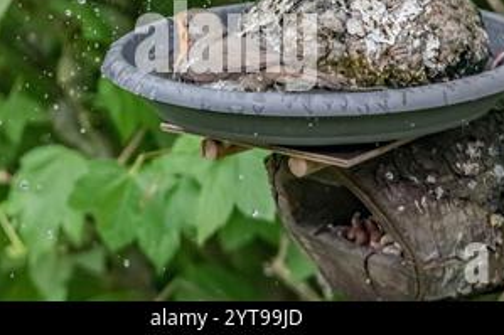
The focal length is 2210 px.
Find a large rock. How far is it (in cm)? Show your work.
Pixel: (359, 24)
Endpoints: (191, 37), (477, 14)
Apparent size = sqrt((477 - 191)^2 + (37 - 14)^2) = 287 px
True size: about 19.4 cm
Distance = focal length * true size / apparent size = 2210 * 19.4 / 287 = 149.4 cm
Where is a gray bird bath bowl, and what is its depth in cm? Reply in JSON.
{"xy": [329, 103], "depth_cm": 140.6}
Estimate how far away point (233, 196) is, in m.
1.980
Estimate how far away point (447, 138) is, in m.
1.543
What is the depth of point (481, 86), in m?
1.434
